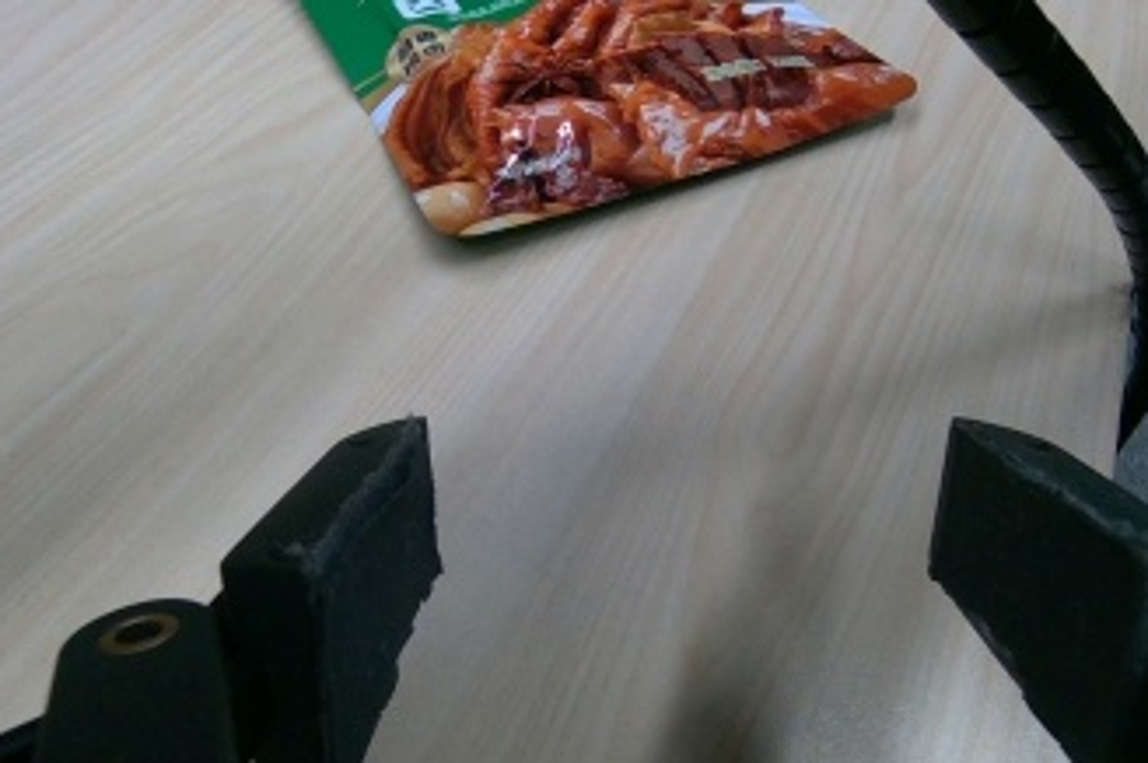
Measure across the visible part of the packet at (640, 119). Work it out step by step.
Actual size ≈ 15.2 cm
Opposite edges: (372, 119), (862, 119)
Size in pixels = 862 − 372 = 490 px
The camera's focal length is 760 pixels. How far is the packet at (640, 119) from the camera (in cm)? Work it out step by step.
Distance from the camera = focal length × actual size ÷ size in pixels = 760 × 15.2 ÷ 490 = 23.6 cm
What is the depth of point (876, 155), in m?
0.23
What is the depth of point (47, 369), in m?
0.18
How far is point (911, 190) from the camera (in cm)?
22.2
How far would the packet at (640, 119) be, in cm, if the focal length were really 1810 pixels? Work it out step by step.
Distance from the camera = focal length × actual size ÷ size in pixels = 1810 × 15.2 ÷ 490 = 56.1 cm
